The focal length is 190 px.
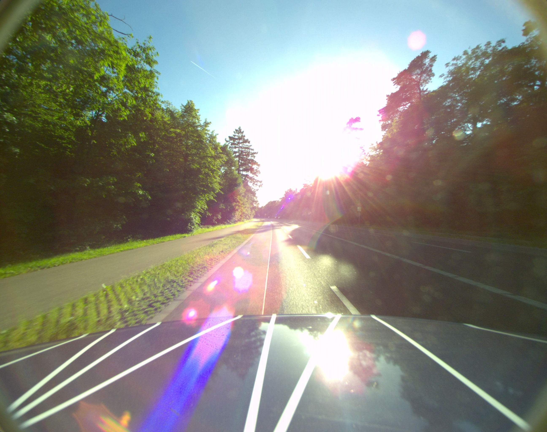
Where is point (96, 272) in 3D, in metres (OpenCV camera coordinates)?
(-5.58, 1.70, 6.01)

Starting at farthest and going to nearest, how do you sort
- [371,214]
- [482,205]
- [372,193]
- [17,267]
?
[371,214], [372,193], [482,205], [17,267]

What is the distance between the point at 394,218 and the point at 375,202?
441 cm

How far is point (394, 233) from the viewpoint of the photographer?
14858mm

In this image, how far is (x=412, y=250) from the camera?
331 inches

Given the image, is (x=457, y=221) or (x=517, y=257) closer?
(x=517, y=257)

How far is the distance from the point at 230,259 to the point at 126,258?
4264 mm

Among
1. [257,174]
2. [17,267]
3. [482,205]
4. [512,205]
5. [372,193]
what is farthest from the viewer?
[257,174]

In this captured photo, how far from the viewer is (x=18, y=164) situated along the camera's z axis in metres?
9.40

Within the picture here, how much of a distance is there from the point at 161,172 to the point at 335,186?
44.6 meters

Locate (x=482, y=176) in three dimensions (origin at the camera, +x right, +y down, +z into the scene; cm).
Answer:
(1491, -301, 1376)

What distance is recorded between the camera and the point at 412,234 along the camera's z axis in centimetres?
1385

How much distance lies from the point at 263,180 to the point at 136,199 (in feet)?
162

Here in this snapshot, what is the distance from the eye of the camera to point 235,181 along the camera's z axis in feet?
99.9

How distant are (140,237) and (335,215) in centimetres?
4488

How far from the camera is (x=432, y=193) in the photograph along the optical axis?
62.5ft

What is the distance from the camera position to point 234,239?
13.8m

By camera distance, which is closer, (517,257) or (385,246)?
(517,257)

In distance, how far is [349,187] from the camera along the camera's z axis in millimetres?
41689

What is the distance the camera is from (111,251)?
9.53 metres

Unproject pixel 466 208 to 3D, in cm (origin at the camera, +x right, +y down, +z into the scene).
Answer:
(1629, -81, 1629)

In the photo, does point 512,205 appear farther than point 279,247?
Yes

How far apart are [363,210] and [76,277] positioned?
36.1 m
